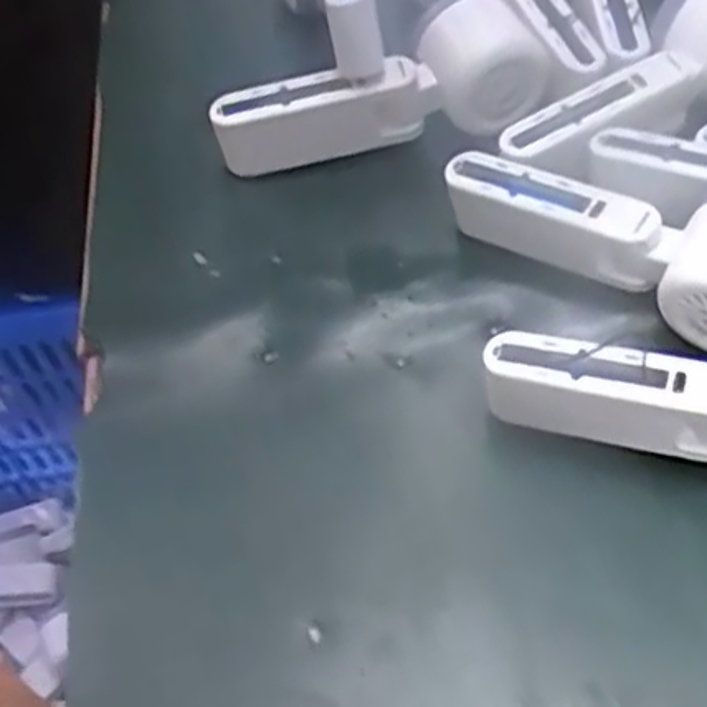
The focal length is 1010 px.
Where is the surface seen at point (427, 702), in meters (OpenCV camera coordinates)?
(0.027, 0.126, 0.361)

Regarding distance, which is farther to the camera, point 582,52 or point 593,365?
point 582,52

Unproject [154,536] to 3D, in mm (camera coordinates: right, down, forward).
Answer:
(-79, 73, 405)

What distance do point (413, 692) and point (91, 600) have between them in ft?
0.420

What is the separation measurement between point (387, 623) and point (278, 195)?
227 millimetres

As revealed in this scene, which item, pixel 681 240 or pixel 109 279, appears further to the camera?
pixel 109 279

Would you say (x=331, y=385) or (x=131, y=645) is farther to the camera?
(x=331, y=385)

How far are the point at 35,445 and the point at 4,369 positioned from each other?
0.126 meters

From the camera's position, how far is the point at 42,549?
3.392 feet

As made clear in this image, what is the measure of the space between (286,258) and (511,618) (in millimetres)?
197

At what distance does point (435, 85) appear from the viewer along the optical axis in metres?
0.493

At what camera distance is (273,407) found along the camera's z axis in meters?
0.433

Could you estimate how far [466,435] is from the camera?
420 millimetres

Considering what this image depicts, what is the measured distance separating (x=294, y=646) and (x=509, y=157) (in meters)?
0.235

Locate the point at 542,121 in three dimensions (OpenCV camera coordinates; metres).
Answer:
(0.089, -0.109, 0.470)

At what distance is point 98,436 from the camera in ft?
1.395

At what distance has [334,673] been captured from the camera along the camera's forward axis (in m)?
0.370

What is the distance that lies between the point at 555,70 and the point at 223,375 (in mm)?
223

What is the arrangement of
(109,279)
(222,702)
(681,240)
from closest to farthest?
1. (222,702)
2. (681,240)
3. (109,279)

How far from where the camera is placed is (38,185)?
126.5 cm

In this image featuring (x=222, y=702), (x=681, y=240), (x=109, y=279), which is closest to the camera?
(x=222, y=702)

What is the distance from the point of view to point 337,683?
1.205ft

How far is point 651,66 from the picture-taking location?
0.476m
